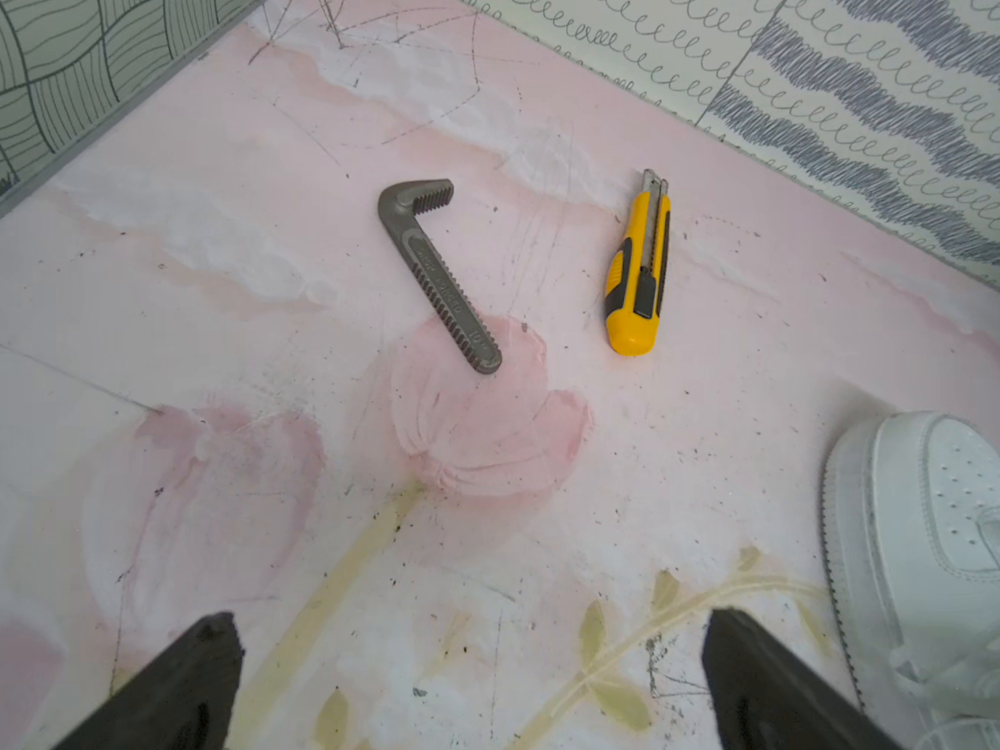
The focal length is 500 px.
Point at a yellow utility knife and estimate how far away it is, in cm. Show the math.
Position in the image: (640, 259)
Endpoints: (614, 259), (666, 267)
Span in the image = sqrt((666 - 614)^2 + (267 - 259)^2) = 53 px
Actual span ≈ 3.5 cm
Depth = focal length * actual span / span in the image = 500 * 3.5 / 53 = 33.0 cm
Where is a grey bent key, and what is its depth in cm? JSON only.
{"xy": [409, 198], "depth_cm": 29.4}
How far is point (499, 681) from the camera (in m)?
0.205
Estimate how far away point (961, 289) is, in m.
0.450
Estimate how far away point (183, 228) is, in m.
0.259
